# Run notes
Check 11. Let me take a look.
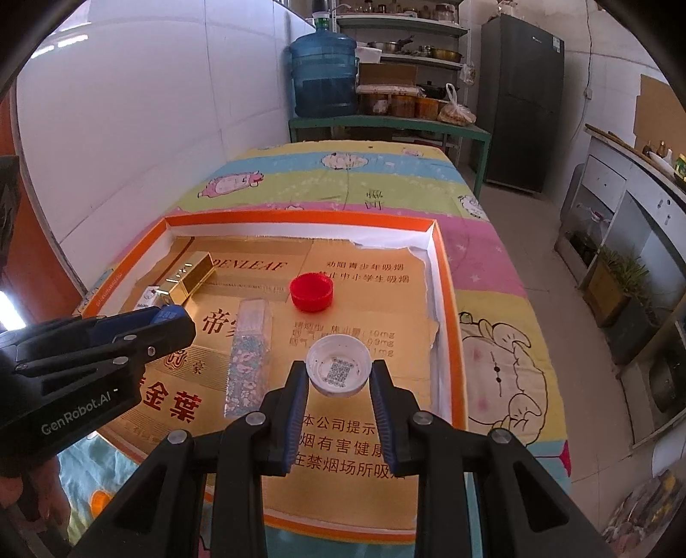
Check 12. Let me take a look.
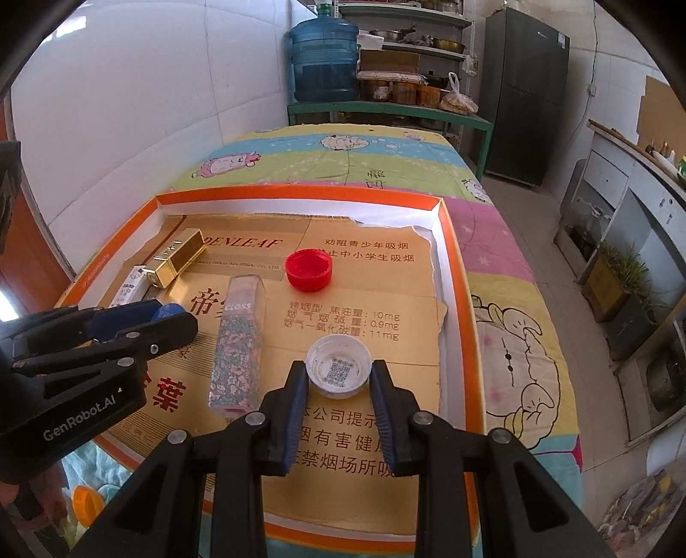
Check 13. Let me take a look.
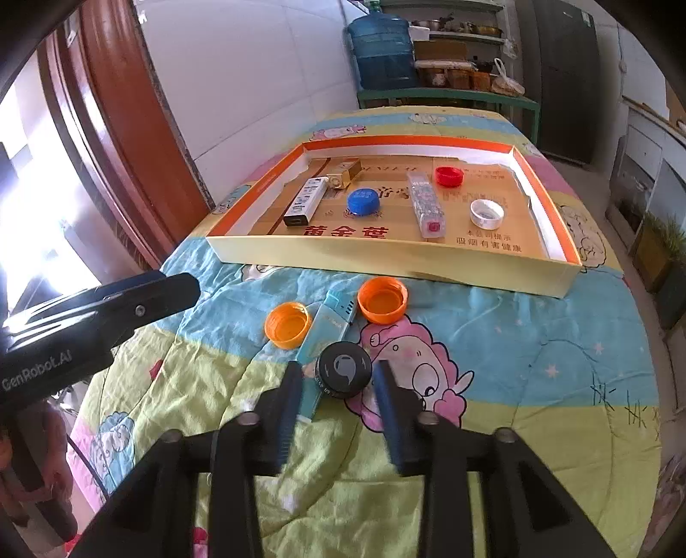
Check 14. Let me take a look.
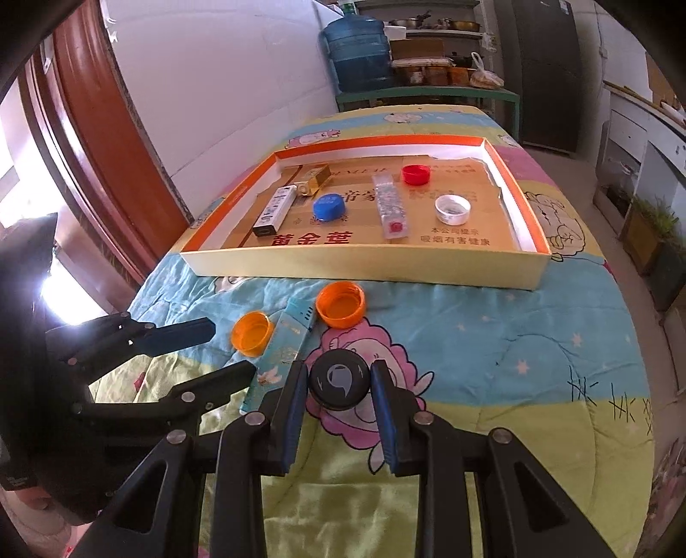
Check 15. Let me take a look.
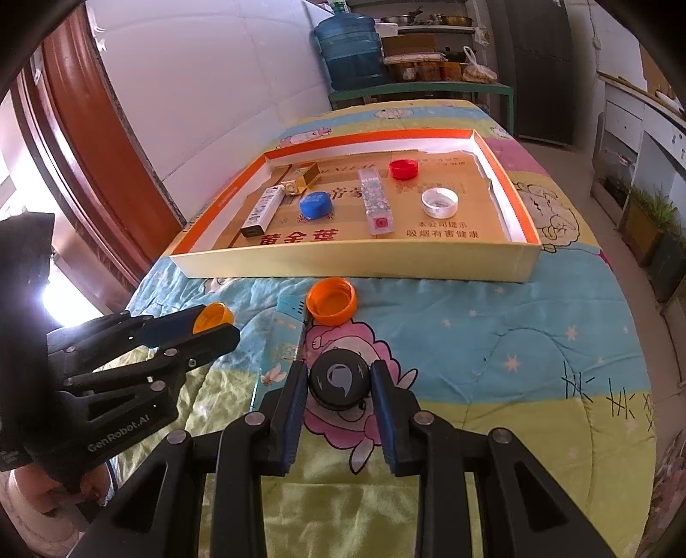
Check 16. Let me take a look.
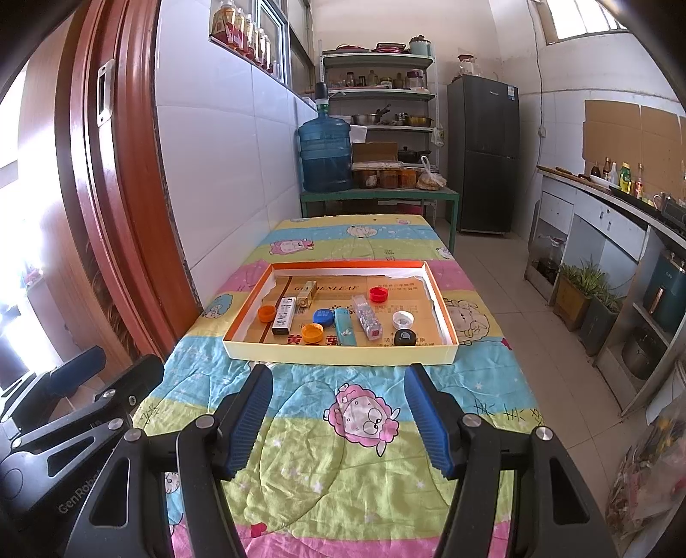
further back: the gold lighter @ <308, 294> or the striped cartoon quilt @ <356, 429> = gold lighter
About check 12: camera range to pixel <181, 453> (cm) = 5.7
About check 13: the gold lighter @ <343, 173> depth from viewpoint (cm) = 25.6
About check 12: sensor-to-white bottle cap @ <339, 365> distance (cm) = 12.3
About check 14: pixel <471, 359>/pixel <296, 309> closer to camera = pixel <471, 359>
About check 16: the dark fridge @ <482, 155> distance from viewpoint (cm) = 174.3
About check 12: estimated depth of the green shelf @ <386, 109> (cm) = 78.5
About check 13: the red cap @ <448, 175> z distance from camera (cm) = 23.8
